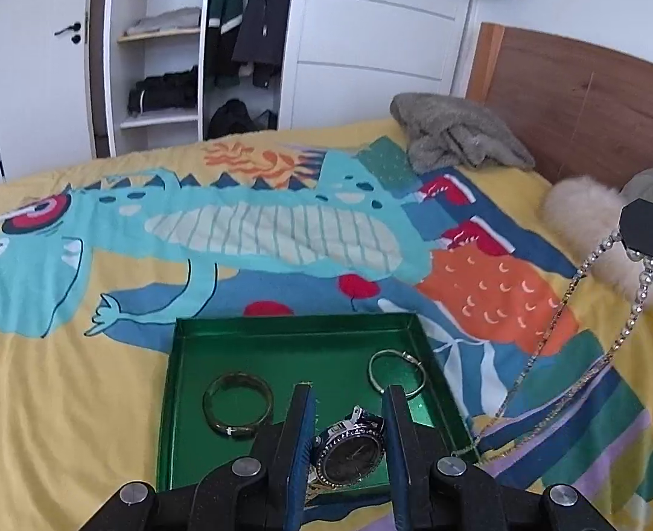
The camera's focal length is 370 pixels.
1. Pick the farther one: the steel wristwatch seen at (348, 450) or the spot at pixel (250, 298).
The spot at pixel (250, 298)
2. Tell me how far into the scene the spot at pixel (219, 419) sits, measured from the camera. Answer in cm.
34.6 cm
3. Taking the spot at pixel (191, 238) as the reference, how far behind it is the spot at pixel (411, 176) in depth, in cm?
23.0 cm
